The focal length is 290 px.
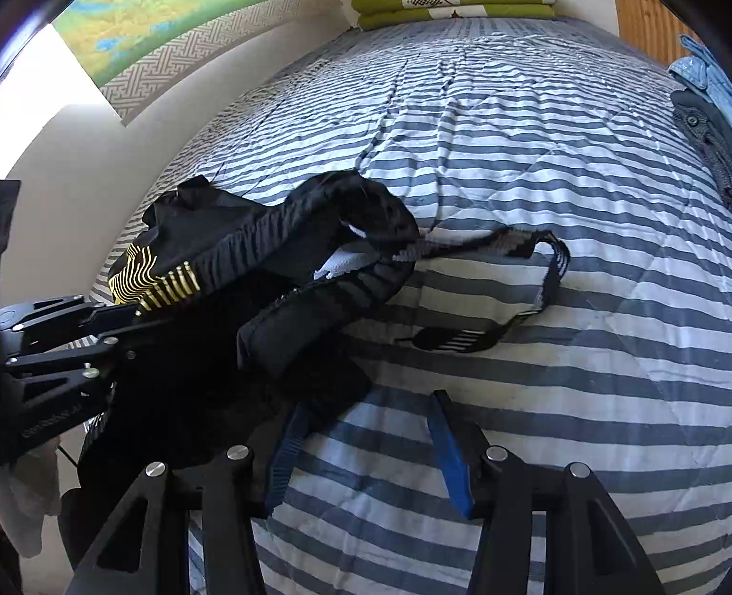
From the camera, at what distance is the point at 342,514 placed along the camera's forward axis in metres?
0.10

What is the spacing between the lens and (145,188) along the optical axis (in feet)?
2.03

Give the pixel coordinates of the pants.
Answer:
(289, 258)

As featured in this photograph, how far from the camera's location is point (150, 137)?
59.2 cm

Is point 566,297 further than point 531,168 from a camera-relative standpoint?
No

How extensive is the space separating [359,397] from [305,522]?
6.8cm

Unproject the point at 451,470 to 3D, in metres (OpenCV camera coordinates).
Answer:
(0.024, 0.049, 0.070)

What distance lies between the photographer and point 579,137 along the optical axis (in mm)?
171

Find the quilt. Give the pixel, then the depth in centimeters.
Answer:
(554,182), 15.2 centimeters

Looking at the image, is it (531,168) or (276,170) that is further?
(276,170)

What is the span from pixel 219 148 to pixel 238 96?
0.61 m

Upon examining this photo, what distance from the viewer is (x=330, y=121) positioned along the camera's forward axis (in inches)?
12.64

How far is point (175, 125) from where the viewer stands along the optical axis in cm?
65.3

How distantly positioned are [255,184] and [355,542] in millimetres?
339

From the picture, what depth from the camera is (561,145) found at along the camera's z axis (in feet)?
0.57

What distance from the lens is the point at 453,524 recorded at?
0.09m

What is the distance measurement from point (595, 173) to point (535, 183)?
0.06 metres

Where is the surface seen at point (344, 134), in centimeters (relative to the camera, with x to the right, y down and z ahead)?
(-2.4, -17.9, 28.5)

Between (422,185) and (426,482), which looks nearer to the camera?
(426,482)
